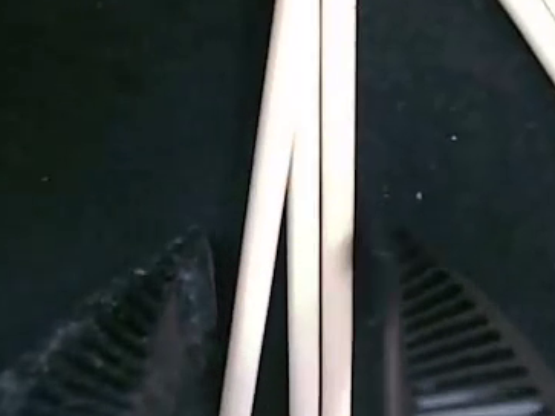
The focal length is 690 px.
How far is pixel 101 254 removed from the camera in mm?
126

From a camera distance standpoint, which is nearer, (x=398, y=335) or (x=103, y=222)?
(x=398, y=335)

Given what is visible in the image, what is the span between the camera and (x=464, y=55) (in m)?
0.125

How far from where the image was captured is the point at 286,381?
5.47 inches

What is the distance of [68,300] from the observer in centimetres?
12.7

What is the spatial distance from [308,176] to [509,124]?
0.134 ft

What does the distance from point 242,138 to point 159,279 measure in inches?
1.14

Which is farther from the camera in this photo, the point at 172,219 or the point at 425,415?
the point at 172,219

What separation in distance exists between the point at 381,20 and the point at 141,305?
63 mm

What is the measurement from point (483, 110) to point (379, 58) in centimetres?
2.3

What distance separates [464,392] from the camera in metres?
0.089

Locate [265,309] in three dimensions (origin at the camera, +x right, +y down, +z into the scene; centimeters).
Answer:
(-0.2, 1.9, 12.9)

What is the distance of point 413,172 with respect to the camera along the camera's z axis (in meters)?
0.131

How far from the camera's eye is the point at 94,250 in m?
0.125

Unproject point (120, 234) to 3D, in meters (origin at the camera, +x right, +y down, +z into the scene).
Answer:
(-0.028, 0.005, 0.125)

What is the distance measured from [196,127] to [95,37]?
0.023 m

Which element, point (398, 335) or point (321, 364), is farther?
point (321, 364)

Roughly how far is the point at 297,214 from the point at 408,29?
3.8 centimetres

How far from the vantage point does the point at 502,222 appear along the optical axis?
138 millimetres

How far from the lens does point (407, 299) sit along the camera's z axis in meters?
0.106

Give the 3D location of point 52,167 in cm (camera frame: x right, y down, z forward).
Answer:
(-3.9, -0.7, 11.9)
